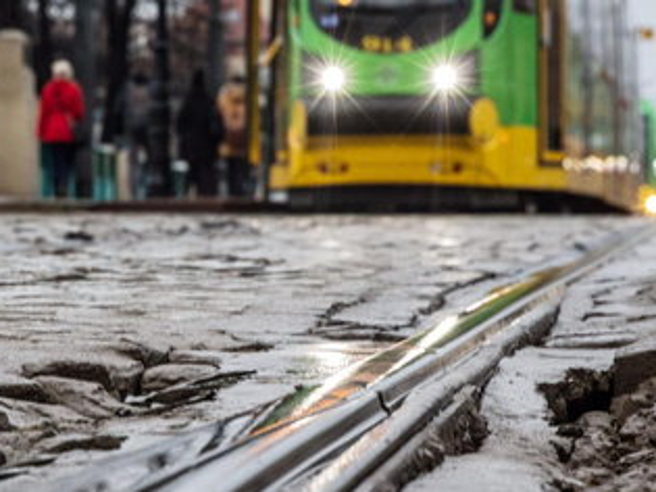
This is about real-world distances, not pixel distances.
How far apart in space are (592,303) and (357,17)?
12.2 metres

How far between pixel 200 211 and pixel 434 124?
4.67 metres

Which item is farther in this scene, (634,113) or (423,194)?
(634,113)

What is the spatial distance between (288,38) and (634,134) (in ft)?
35.9

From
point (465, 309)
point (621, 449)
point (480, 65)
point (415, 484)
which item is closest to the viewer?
point (415, 484)

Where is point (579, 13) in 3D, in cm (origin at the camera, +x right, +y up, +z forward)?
(238, 221, 2019)

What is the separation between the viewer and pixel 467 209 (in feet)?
64.5

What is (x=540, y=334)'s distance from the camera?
16.5 ft

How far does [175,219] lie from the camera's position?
16289 millimetres

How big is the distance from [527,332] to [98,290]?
1883 millimetres

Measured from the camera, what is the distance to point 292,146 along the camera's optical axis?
18.5m

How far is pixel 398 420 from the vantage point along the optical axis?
10.4ft

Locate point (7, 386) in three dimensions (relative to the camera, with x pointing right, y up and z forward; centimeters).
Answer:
(-58, -25, 373)

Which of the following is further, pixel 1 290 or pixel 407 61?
pixel 407 61

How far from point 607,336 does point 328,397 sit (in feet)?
5.11

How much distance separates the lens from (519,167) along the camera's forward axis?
18149mm

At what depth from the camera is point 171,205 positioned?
76.8 ft

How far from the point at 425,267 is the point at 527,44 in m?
10.1

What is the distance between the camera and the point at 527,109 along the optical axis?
1826cm

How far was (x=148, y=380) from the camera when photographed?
4.08 meters

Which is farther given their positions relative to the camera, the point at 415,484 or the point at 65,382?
the point at 65,382

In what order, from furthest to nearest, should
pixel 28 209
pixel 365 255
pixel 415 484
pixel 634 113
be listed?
pixel 634 113 > pixel 28 209 > pixel 365 255 > pixel 415 484

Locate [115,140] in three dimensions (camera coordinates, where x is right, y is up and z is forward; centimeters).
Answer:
(-336, 167, 3307)
